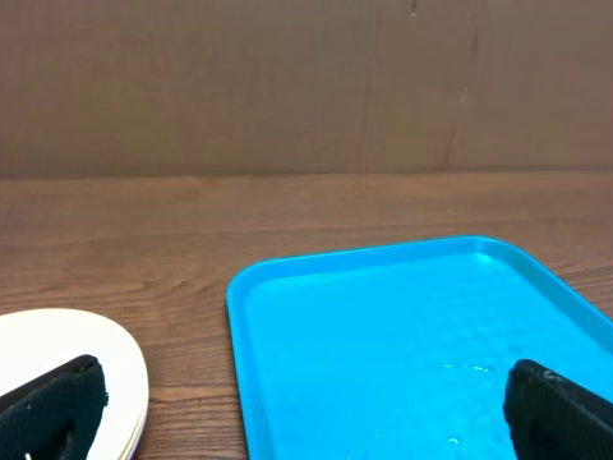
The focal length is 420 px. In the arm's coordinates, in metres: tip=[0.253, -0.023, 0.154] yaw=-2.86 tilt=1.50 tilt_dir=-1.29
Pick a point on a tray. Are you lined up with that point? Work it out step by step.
Tray: pixel (382, 332)
Going straight down, the gripper lands: below the picture
Gap right in the picture ~ 0.071 m
Gap up in the picture ~ 0.185 m
Picture right, in the arm's axes = (cos(yaw), sin(yaw)) = (cos(-2.86), sin(-2.86)) = (-0.961, -0.278)
Picture up, in the arm's axes = (-sin(yaw), cos(yaw)) = (0.278, -0.961)
Move = gap right * picture right + gap up * picture up = 0.071 * (-0.961, -0.278) + 0.185 * (0.278, -0.961) = (-0.017, -0.198) m
Goal = tip + move = (0.253, -0.023) + (-0.017, -0.198) = (0.236, -0.221) m
Length of the move = sqrt((-0.017)**2 + (-0.198)**2) = 0.199 m
Lined up (within 0.02 m)? 0.199 >= 0.02, so no
